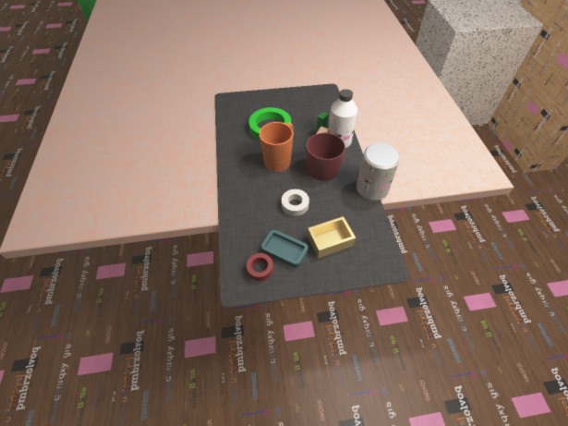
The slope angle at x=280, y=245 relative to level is 0°.
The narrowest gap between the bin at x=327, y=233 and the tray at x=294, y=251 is 13 millimeters.
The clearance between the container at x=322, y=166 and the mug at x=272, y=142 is 33 millimeters.
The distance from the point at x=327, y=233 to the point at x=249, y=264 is 173 millimeters.
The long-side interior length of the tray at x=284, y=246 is 72 millimeters.
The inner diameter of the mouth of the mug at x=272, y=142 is 70 millimeters.
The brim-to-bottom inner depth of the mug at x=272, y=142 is 85 millimeters.
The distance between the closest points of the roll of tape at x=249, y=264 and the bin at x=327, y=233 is 89 millimeters.
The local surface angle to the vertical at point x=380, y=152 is 90°.
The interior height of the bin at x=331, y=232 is 26 millimeters.
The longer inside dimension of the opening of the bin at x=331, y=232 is 68 millimeters.
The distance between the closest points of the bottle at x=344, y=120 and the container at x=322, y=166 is 39 millimeters.
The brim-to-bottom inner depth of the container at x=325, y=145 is 72 millimeters.
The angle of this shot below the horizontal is 54°.
